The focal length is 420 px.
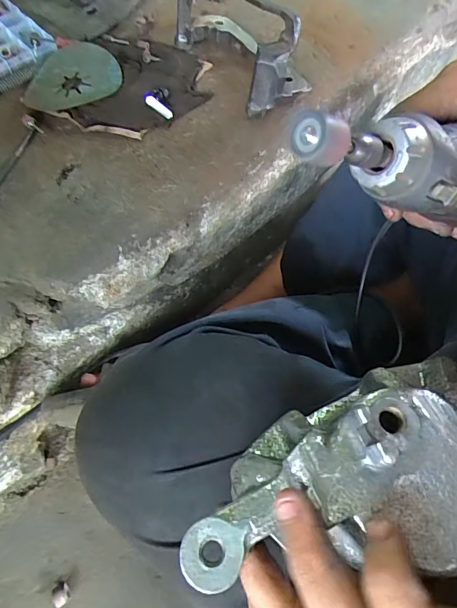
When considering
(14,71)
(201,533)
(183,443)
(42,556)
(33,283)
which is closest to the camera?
(201,533)

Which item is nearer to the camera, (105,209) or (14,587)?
(105,209)

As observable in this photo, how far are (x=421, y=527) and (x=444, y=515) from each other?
0.033 feet

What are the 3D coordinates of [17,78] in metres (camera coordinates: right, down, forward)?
(-0.245, -0.262, 0.484)

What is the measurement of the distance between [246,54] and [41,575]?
0.61m

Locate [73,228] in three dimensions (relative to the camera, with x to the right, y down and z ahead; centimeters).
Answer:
(-14.0, -6.7, 37.4)

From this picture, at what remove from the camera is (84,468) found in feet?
0.91

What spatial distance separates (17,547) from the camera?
0.44 meters

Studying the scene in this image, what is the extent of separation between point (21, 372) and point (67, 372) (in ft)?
0.14

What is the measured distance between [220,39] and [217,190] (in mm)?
236

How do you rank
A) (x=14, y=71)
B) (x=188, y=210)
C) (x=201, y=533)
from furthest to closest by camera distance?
(x=14, y=71), (x=188, y=210), (x=201, y=533)

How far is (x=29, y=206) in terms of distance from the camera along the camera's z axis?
38.8 centimetres

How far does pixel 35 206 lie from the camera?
0.39 meters

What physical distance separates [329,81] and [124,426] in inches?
16.66

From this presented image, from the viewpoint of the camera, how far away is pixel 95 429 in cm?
27.5

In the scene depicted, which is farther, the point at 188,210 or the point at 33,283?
the point at 188,210

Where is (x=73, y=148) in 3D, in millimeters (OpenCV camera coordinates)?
(-159, -160, 427)

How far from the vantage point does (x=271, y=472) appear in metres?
0.17

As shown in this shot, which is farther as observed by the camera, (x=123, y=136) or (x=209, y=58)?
(x=209, y=58)

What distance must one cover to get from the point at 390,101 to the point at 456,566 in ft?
1.81

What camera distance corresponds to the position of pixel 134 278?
1.254 ft

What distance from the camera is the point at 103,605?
416 mm

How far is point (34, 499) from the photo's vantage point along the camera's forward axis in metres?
0.47
